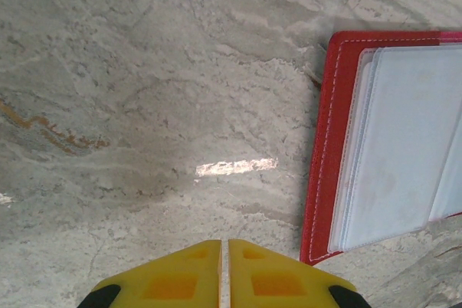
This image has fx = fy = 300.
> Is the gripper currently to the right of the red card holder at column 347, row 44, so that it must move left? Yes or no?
No
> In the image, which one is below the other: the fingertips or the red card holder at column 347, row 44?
The fingertips appear below the red card holder at column 347, row 44 in the image.
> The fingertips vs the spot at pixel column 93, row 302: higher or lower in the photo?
The fingertips are higher in the photo.
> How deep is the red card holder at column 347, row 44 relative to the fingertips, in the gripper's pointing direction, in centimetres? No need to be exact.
That'd be 4 cm.
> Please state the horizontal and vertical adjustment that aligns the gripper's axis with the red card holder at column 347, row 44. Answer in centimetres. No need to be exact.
Go 4 cm right and 6 cm up.
